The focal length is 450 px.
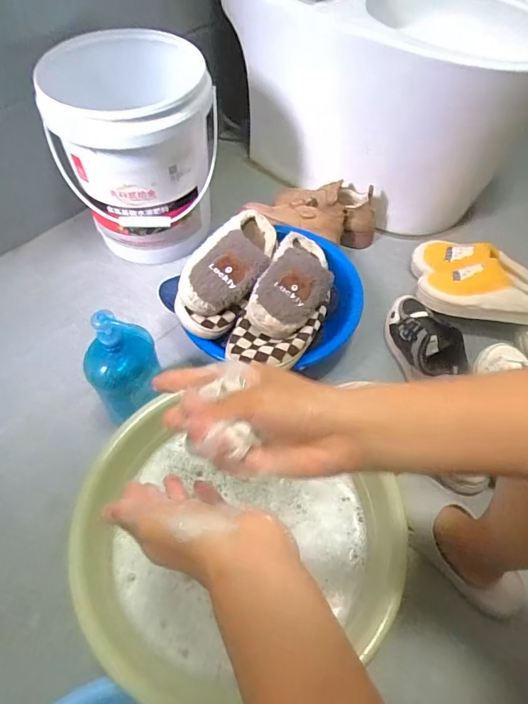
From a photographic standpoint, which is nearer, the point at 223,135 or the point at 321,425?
the point at 321,425

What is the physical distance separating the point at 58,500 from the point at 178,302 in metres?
0.383

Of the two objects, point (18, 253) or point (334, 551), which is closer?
point (334, 551)

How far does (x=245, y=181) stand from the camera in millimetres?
1215

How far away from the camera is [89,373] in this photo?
0.669 meters

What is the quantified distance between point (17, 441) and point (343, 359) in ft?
1.993

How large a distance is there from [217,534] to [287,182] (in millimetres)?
1083

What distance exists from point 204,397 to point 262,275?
48.7 centimetres

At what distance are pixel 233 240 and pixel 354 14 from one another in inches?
18.34

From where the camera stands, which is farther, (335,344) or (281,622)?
(335,344)

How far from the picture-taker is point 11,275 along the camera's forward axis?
3.103 ft

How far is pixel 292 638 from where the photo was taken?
0.717 feet

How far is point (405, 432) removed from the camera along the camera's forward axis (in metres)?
0.276

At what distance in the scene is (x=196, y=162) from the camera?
0.877 metres

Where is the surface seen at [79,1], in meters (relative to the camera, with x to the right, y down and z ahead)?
(-0.435, -0.823, 1.065)

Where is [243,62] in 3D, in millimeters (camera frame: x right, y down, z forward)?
(-47, -657, 1027)

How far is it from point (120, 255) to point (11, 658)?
73.4cm

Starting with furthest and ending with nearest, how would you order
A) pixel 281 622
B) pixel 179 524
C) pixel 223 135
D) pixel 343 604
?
1. pixel 223 135
2. pixel 343 604
3. pixel 179 524
4. pixel 281 622

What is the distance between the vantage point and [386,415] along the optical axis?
11.10 inches

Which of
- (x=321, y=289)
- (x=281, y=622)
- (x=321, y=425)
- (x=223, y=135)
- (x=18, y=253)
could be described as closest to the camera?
(x=281, y=622)

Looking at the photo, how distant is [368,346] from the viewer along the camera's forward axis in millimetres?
912

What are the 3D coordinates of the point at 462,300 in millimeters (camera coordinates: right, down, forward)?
(366, -95, 836)

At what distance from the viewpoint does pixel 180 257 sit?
101.0 cm
